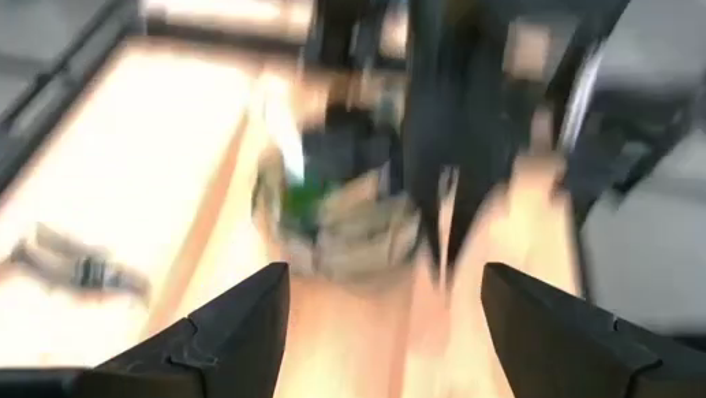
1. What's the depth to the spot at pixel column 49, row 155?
The camera is 596 millimeters from the spot at pixel column 49, row 155.
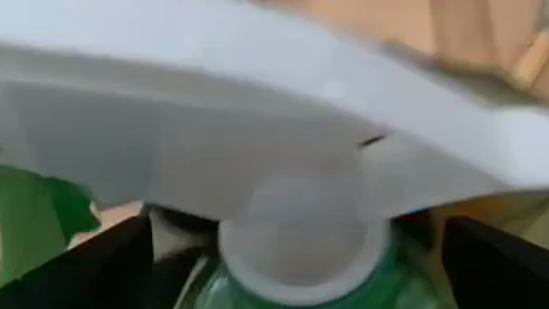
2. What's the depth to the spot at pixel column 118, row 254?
The camera is 87 millimeters from the spot at pixel column 118, row 254.
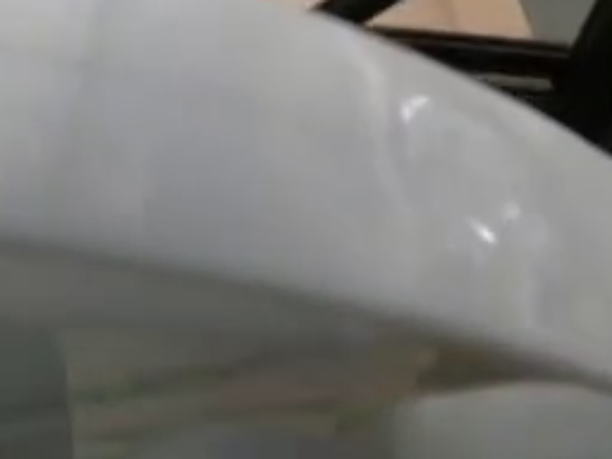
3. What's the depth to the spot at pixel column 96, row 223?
The camera is 42 millimeters from the spot at pixel column 96, row 223.
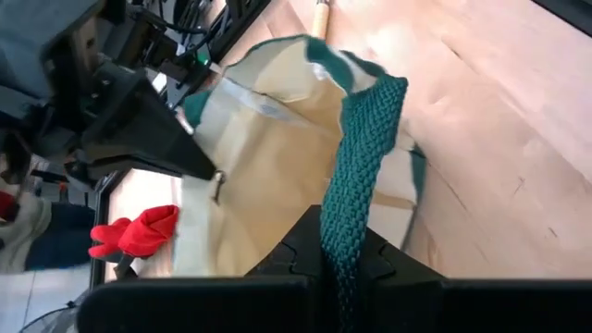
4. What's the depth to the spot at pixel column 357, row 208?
The camera is 75 millimeters from the spot at pixel column 357, row 208.
